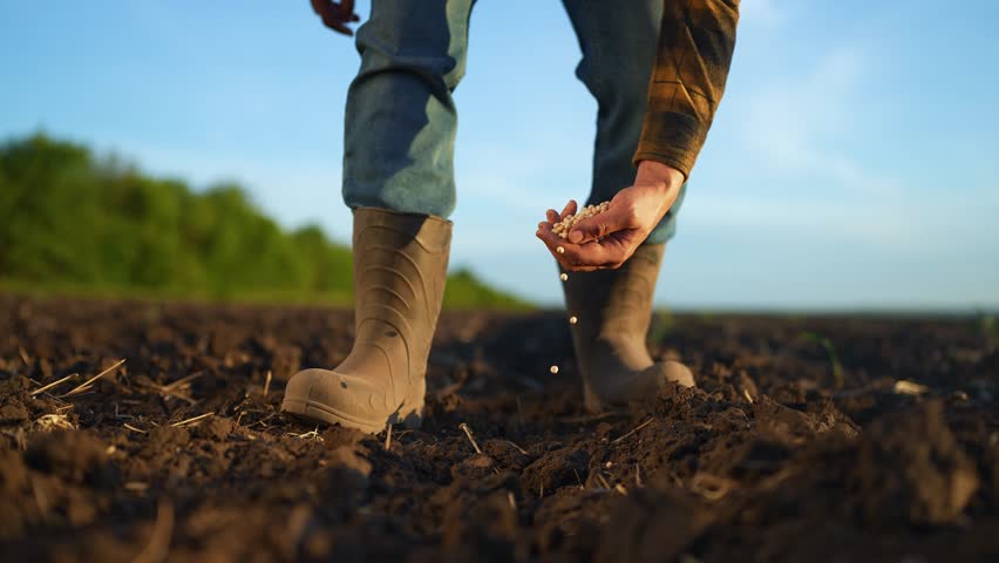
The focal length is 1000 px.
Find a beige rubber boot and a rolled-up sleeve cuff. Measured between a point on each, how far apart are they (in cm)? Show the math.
Beige rubber boot: pixel (382, 325), depth ≈ 138.4 cm
Rolled-up sleeve cuff: pixel (671, 140), depth ≈ 125.5 cm
Offset in the image plane ≈ 44.7 cm
Depth offset = 138.4 − 125.5 = 12.9 cm
Straight-line distance = √(offset in the image plane² + depth offset²) = √(44.7² + 12.9²) = 46.5 cm
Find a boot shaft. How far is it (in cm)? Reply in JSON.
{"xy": [399, 276], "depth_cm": 137.9}
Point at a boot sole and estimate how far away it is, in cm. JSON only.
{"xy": [338, 416], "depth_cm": 127.5}
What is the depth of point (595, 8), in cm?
146.1
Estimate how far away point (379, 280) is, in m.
1.382
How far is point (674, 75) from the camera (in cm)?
128.3
